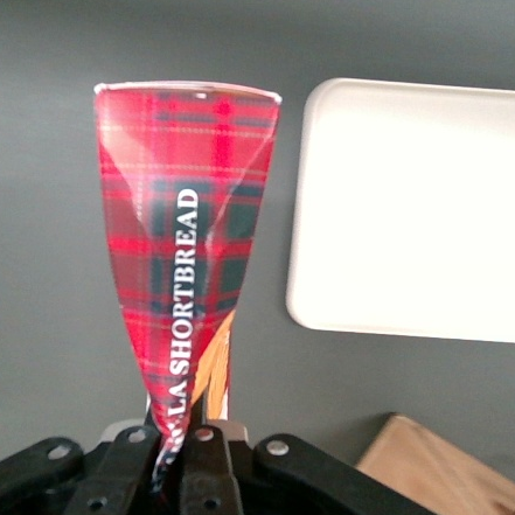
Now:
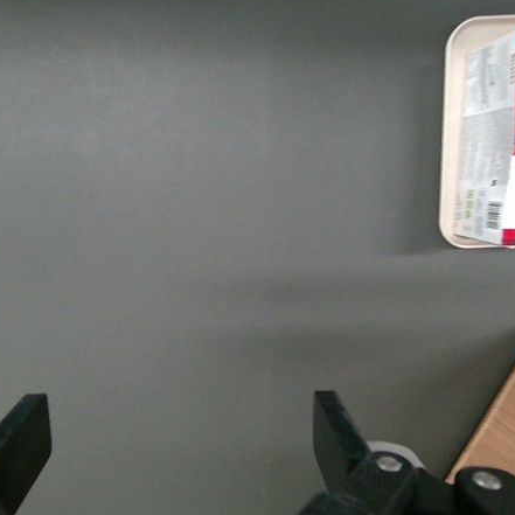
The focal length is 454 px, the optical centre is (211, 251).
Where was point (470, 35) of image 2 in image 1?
[335, 95]
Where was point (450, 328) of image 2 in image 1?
[299, 412]
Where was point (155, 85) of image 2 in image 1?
out of view
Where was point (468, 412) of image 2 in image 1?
hidden
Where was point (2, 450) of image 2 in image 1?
on the gripper
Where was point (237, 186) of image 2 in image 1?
[73, 236]
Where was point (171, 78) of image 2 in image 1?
[4, 111]
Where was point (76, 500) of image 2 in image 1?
out of view
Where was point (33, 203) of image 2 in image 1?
out of view
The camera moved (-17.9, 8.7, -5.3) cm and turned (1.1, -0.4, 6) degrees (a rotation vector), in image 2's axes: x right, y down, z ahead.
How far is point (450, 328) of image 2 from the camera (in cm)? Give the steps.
Same point in image 1: (299, 412)
Lens distortion: small
With the camera's turn undone = (299, 412) rotated by (-1.1, 0.4, -6) degrees = (320, 412)
Parallax in x = 320 - 450 = -130 px
Pixels from centre = 320 - 211 = 109 px
Depth = (focal length * move right - pixels from centre * move ahead) / parallax = (454 * (-17.9) - 109 * (-5.3)) / (-130) = (-8126.6 - (-577.7)) / (-130) = -7548.9 / (-130) = 58.1 cm
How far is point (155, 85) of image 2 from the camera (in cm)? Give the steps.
Same point in image 1: out of view, so can't triangulate
Depth by eye: about 52.9 cm
